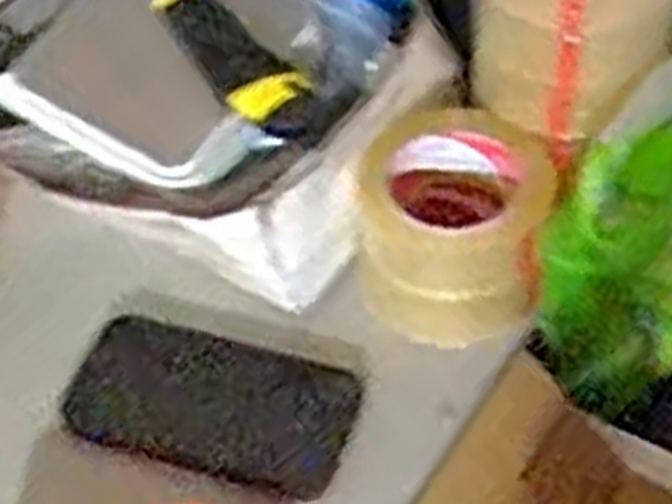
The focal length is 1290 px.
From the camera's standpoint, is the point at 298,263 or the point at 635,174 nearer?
the point at 298,263

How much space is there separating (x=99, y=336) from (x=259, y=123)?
0.509ft

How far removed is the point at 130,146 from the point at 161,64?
5.5 centimetres

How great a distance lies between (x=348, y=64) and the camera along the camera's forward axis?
76.2 cm

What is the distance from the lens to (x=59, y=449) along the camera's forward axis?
72.7 cm

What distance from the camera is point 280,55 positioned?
29.67 inches

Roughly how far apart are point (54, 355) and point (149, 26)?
0.683 feet

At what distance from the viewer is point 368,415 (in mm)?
715

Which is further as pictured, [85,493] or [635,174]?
[635,174]

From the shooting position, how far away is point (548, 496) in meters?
0.721

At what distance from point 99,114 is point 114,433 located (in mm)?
193

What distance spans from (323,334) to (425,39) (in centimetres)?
19.6

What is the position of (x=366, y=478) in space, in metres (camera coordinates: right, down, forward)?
(0.017, 0.123, 0.696)

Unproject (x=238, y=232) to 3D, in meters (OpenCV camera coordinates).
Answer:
(-0.054, -0.011, 0.722)

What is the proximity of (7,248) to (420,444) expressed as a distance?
267 millimetres

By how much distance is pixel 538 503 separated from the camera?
718 millimetres

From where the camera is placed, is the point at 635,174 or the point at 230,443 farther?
the point at 635,174

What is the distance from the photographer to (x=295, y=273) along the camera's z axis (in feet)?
2.443

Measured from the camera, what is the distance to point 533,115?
75.3 centimetres

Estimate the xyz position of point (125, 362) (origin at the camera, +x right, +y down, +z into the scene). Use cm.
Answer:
(-12.0, 6.3, 74.1)

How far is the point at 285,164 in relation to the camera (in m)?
0.729
